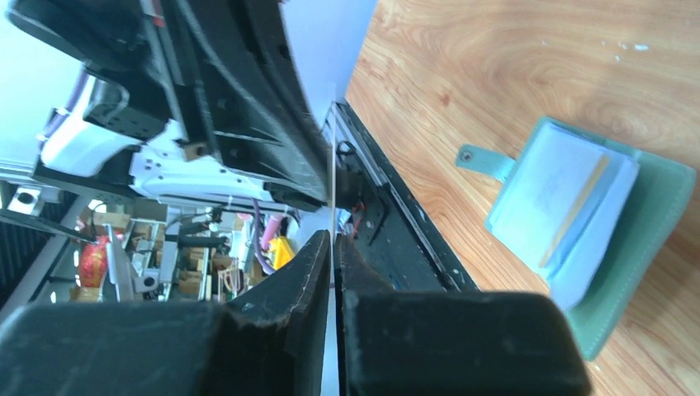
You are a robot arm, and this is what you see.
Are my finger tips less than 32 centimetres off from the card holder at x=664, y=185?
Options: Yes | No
Yes
